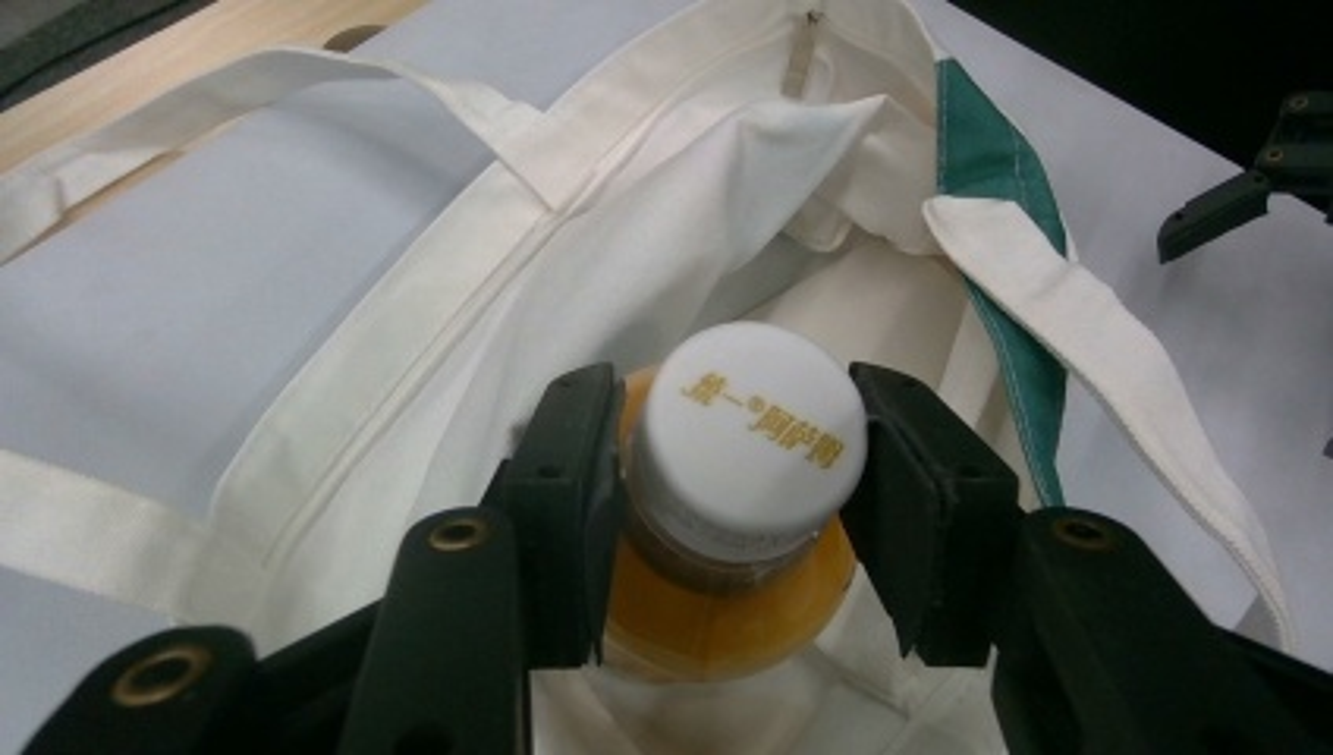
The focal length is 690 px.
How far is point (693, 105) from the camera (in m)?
0.273
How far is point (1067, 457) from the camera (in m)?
0.275
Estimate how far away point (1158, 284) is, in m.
0.317
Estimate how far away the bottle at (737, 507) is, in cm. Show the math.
Real size ≈ 4.9 cm
Endpoints: (726, 679), (750, 324)
Size in pixels = √((750 − 726)² + (679 − 324)²) = 356 px
Depth = focal length × real size ÷ size in pixels = 690 × 4.9 ÷ 356 = 9.5 cm
